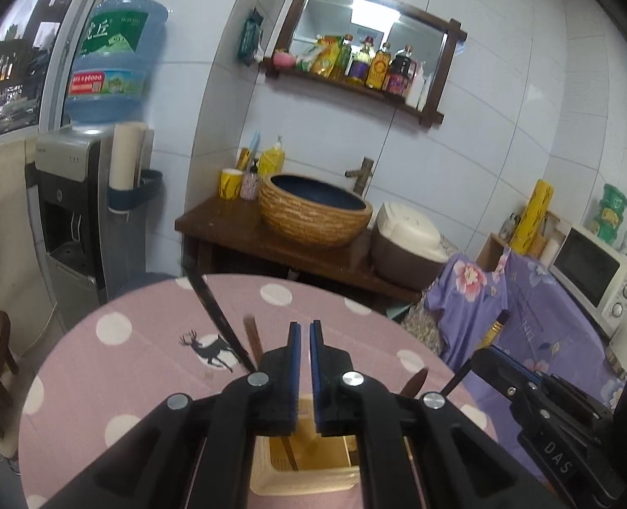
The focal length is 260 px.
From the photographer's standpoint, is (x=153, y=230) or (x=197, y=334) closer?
(x=197, y=334)

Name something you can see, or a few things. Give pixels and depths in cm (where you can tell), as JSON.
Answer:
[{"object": "dark chopstick", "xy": [215, 312]}, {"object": "round table", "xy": [143, 359], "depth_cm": 30.7}, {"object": "cream utensil basket", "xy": [305, 482]}]

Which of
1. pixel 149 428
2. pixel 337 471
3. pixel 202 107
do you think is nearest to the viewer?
pixel 149 428

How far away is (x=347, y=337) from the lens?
1.642 ft

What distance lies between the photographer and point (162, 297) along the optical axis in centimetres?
43.1

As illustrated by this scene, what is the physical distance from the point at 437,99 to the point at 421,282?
0.766 meters

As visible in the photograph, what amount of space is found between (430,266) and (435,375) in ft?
1.060

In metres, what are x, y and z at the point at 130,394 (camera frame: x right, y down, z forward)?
(-0.249, 0.189, 0.250)

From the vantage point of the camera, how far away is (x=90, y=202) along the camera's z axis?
47.8cm

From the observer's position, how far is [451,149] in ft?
3.202

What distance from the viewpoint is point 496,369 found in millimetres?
116

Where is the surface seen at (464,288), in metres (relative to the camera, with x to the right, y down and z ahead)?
(0.483, 0.105, 0.728)

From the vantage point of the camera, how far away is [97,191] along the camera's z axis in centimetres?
48.7

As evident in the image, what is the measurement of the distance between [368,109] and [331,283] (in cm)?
73.0

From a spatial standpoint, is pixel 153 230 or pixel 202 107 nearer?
pixel 202 107

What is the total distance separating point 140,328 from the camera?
0.350 metres

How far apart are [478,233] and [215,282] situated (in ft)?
4.034

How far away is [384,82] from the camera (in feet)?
2.652
